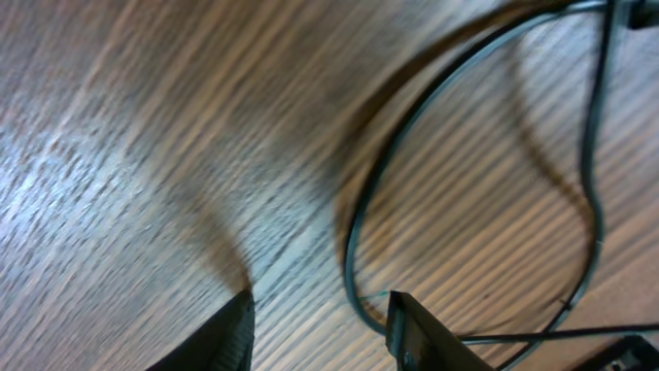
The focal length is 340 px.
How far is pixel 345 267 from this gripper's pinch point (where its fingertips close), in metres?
0.013

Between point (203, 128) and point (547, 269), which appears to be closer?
point (203, 128)

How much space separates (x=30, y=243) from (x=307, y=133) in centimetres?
6.4

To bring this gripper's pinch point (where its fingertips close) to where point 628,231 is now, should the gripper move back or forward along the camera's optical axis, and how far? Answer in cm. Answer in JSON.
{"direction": "forward", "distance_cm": 3.2}

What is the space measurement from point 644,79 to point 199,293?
0.130m

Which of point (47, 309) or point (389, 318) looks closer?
point (47, 309)

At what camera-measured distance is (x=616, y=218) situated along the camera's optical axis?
120 mm

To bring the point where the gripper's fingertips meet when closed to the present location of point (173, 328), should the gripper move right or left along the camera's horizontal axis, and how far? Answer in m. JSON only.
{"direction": "left", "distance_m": 0.044}

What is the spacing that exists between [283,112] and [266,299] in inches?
2.29

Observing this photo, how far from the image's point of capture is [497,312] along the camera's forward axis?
0.139 m

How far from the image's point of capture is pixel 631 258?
14.0 cm

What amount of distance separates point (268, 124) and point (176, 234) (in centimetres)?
3.5

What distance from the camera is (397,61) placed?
0.067m

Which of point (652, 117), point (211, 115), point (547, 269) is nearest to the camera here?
point (211, 115)

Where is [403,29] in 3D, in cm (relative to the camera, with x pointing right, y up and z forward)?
(1.5, 3.0, 6.4)

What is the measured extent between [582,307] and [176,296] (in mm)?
178

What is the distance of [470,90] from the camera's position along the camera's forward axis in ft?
0.246

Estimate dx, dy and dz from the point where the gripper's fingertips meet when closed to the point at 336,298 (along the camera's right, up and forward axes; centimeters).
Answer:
(0.3, -0.1, 1.2)

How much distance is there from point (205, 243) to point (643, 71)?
11.8 centimetres

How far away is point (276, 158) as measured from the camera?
0.240 ft

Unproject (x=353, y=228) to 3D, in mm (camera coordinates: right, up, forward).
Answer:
(7, -12, 90)

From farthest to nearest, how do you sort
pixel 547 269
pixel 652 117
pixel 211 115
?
pixel 547 269
pixel 652 117
pixel 211 115

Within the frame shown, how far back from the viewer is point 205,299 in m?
0.093

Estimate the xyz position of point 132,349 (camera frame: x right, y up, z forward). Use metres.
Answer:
(-0.057, -0.049, 0.098)

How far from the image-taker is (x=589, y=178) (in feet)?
0.333

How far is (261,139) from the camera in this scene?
2.75 inches

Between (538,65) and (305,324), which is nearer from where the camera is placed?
(538,65)
